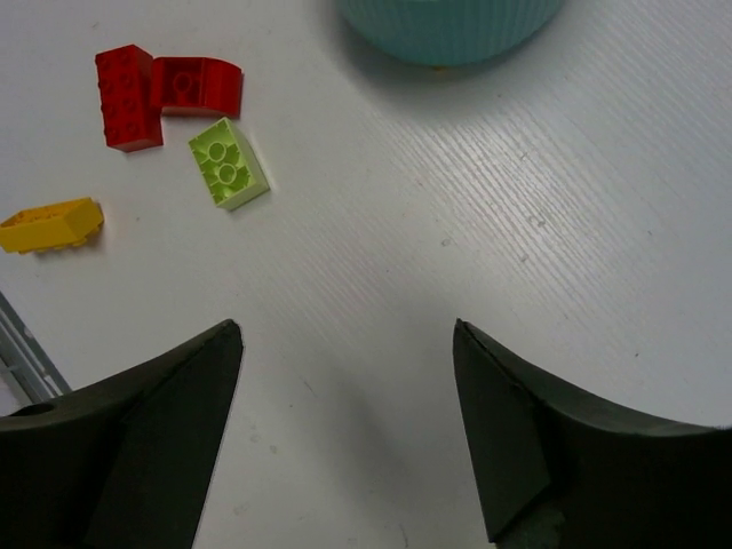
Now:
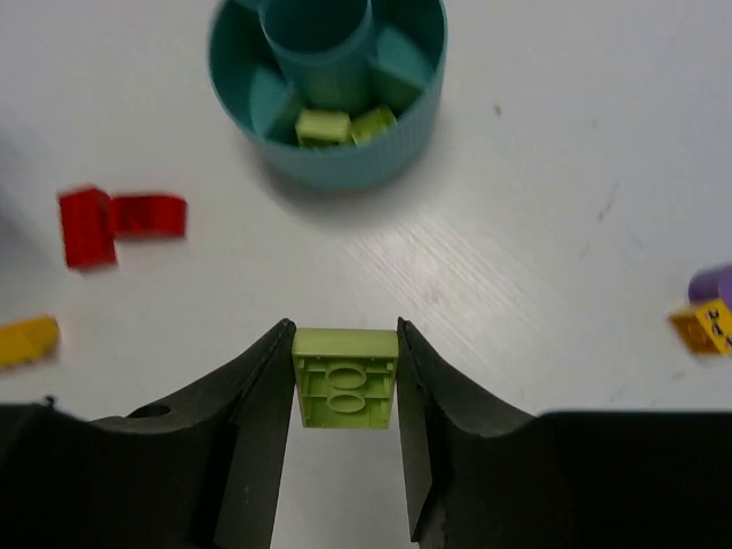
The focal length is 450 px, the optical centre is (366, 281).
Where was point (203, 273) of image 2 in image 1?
[258, 164]
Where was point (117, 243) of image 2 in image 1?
[163, 119]
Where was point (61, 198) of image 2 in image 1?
[97, 55]
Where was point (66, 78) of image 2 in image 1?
out of view
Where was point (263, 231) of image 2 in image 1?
[332, 116]
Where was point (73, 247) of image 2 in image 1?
[112, 121]
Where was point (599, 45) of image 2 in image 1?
out of view
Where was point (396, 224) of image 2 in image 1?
[503, 119]
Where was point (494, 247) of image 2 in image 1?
[634, 161]
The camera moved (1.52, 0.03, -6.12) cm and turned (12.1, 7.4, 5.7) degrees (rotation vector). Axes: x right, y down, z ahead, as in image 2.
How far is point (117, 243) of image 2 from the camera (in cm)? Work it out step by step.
Match in image 1: (163, 119)
Lens distortion: small
With the camera's turn undone = (163, 119) rotated by (-12.1, -7.4, -5.7) degrees = (89, 236)
Disparity in x = 89 - 117 = -28 px
Pixels from centre = 89 - 366 = -277 px
Depth = (focal length * move right - pixels from centre * move ahead) / disparity = (450 * 1.52 - (-277) * (-6.12)) / (-28) = (684 - 1695.24) / (-28) = -1011.24 / (-28) = 36.1 cm
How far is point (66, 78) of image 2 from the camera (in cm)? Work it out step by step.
Match in image 1: out of view, so can't triangulate
Estimated depth ≈ 39.6 cm
